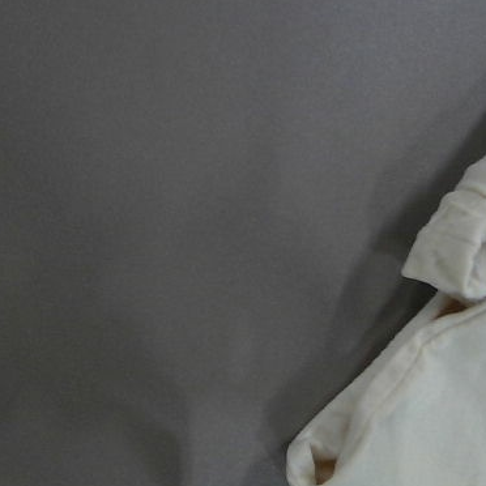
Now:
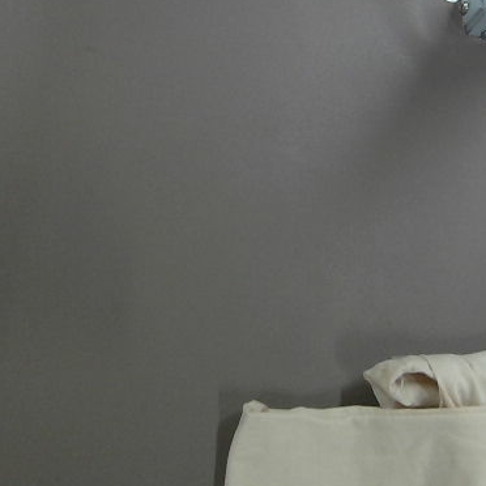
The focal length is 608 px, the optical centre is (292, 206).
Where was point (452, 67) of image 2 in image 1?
out of view
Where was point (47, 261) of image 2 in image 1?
out of view
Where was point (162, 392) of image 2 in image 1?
out of view
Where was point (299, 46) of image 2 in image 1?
out of view
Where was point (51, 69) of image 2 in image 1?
out of view
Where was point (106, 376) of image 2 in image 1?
out of view
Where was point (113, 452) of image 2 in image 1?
out of view
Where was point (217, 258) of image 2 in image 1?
out of view
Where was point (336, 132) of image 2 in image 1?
out of view
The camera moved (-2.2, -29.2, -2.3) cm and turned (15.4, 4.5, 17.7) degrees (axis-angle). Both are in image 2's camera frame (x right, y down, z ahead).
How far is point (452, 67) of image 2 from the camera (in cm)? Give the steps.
Match in image 1: out of view, so can't triangulate
Estimated depth ~ 42.7 cm
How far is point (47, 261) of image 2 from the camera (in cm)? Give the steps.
Match in image 1: out of view, so can't triangulate
Estimated depth ~ 28.1 cm
